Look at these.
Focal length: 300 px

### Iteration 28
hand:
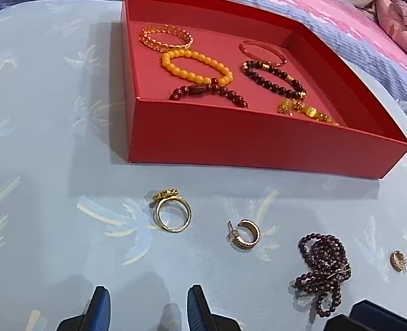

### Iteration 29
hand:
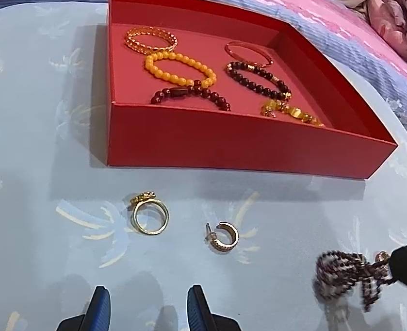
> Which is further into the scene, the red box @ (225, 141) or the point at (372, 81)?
That's the point at (372, 81).
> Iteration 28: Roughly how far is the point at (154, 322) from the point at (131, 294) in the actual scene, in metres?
Roughly 0.018 meters.
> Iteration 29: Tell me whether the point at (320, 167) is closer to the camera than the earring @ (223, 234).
no
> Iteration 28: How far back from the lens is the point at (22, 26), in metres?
Maybe 0.282 meters.
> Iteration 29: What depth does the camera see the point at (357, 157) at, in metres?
0.229 meters.
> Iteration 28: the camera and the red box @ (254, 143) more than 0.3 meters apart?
no
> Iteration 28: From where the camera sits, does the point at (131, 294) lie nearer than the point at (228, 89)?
yes
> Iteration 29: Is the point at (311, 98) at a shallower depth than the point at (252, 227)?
no
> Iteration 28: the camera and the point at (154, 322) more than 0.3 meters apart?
no
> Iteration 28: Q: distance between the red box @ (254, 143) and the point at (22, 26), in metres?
About 0.300 meters.
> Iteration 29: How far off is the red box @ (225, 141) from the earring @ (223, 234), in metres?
Somewhere around 0.056 meters.
